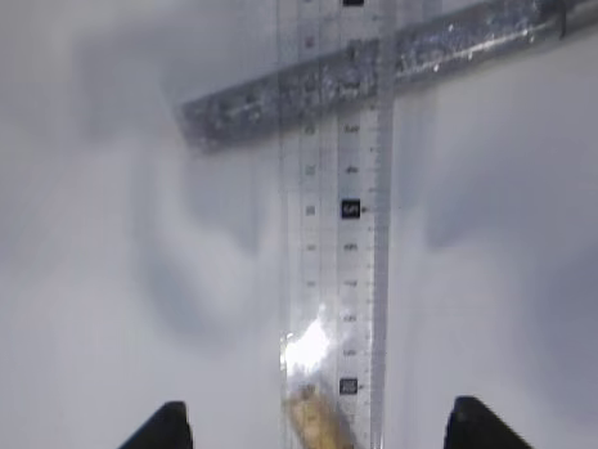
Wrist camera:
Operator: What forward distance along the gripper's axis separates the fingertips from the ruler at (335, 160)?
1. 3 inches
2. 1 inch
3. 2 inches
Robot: 1
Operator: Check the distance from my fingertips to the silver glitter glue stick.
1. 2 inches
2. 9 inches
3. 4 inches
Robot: 3
